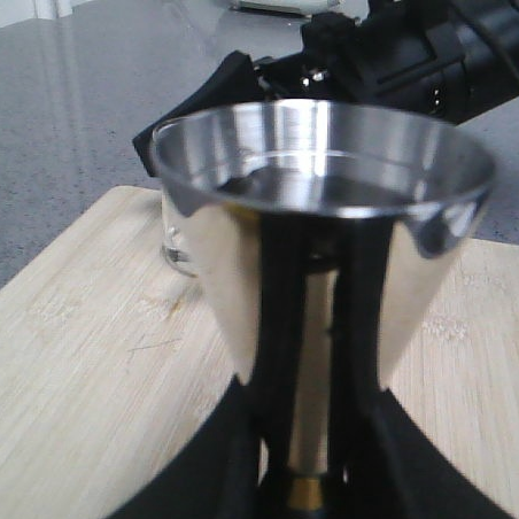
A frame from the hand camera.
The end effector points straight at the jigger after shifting 0.1 centimetres to the right and 5.4 centimetres up.
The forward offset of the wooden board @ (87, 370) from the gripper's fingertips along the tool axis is 8.2 centimetres.
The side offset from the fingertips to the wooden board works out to 7.9 centimetres to the left.
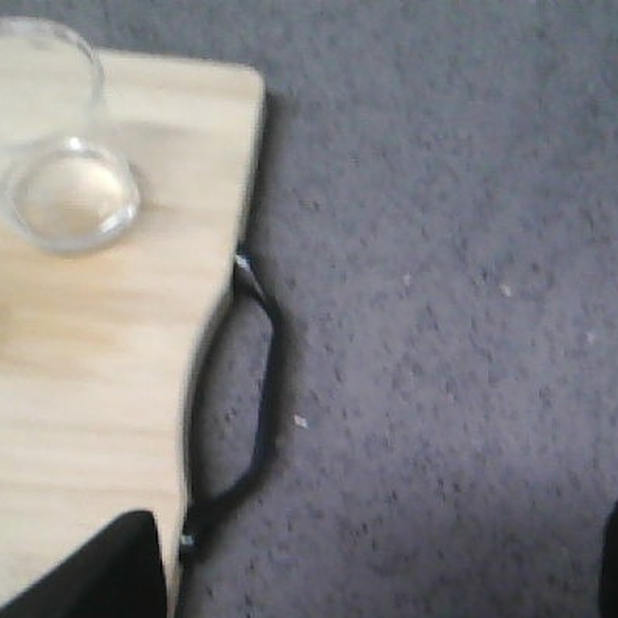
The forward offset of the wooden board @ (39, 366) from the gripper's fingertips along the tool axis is 12.3 centimetres.
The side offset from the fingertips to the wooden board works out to 10.8 centimetres to the left.
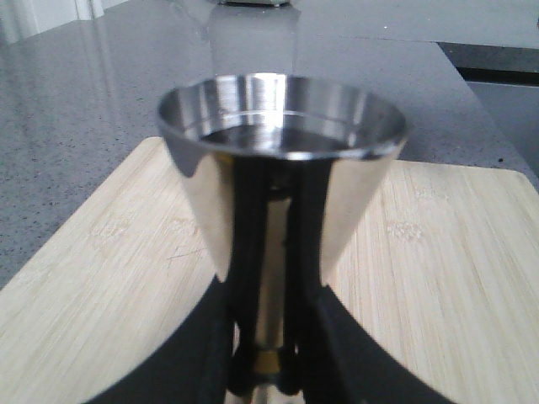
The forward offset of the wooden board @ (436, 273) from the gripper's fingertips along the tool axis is 8.0 centimetres.
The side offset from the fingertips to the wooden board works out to 8.4 centimetres to the right.
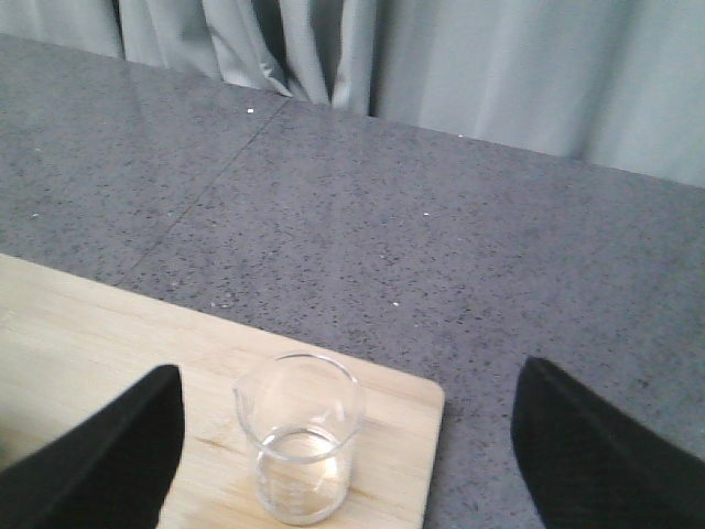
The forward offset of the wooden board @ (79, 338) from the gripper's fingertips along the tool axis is 16.3 centimetres.
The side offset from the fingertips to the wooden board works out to 14.8 centimetres to the left.
